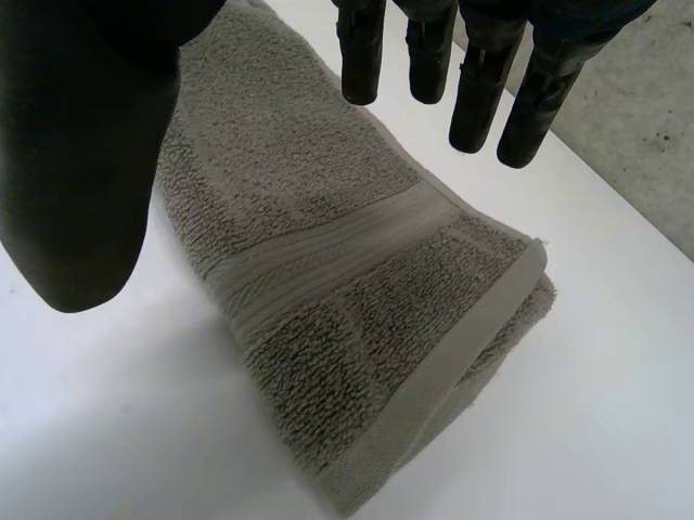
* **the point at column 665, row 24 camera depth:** 468 millimetres
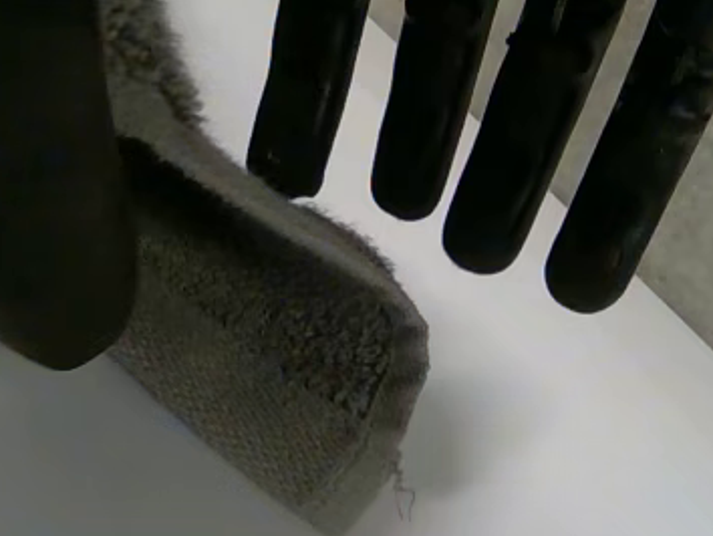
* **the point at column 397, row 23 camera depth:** 577 millimetres
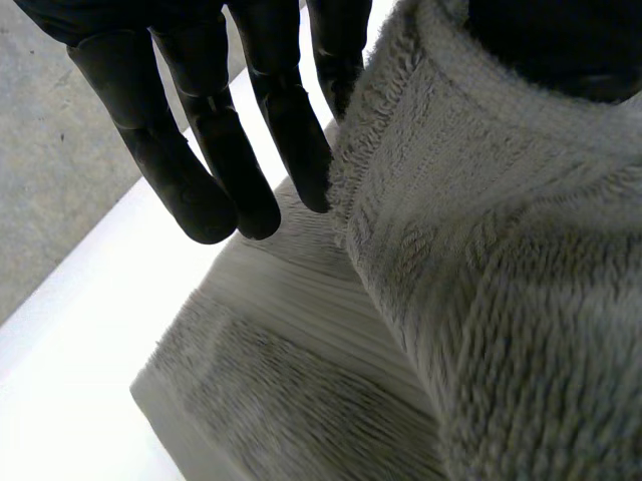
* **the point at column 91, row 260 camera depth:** 479 millimetres
